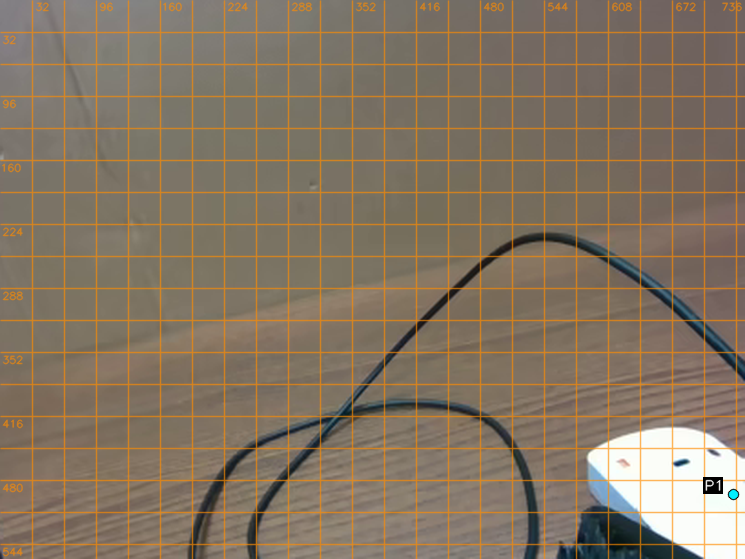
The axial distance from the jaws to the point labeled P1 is 109 millimetres.
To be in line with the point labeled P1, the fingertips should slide 172 millimetres to the right.
